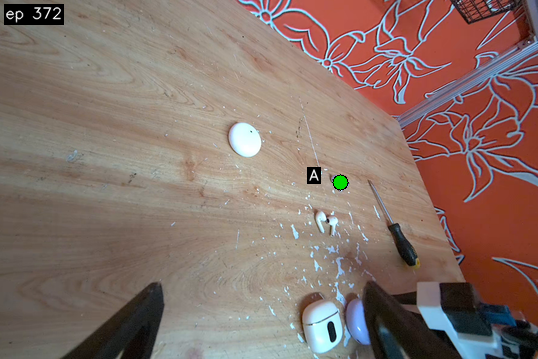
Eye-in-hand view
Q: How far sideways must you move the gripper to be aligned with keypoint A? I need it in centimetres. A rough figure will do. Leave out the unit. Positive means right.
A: 16
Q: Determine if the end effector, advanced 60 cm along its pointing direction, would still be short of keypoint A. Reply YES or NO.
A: NO
